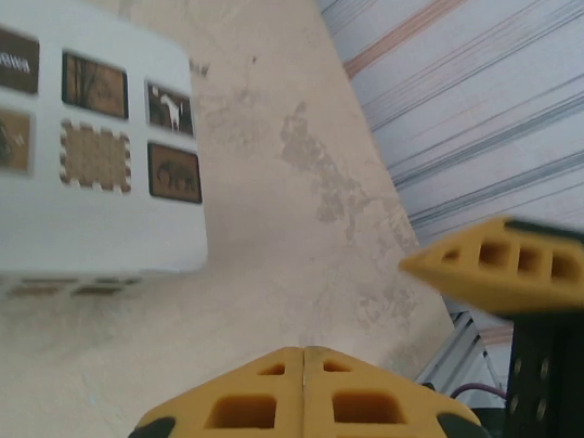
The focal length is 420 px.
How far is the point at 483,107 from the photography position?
0.639 metres

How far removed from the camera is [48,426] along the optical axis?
257mm

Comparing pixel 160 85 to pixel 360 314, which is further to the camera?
pixel 360 314

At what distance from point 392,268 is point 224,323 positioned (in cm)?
30.2

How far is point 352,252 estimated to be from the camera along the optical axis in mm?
540

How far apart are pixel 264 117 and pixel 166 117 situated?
22.8 centimetres

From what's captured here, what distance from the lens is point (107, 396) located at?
0.286m

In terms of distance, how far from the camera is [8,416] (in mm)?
245

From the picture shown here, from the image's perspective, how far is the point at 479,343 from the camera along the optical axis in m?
0.711

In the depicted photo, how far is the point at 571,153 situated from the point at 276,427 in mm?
666

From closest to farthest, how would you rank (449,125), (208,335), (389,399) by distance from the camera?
(389,399)
(208,335)
(449,125)

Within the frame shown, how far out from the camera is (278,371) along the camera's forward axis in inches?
3.23

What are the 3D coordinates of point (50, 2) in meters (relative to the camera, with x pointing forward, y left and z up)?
(0.253, 0.146, 0.131)

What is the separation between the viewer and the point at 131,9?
0.410 m

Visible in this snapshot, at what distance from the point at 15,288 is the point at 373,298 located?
1.305 feet

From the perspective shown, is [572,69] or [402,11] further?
[402,11]

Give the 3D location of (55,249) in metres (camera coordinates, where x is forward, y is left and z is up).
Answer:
(0.212, 0.118, -0.015)

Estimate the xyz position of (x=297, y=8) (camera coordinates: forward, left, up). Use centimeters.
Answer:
(64.8, -0.9, 32.8)

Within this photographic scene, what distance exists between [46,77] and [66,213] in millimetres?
80

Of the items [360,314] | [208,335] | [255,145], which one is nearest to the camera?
[208,335]

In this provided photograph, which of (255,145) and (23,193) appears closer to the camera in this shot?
(23,193)

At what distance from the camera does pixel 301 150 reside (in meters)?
0.535

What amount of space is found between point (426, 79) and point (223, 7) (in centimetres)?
34.9
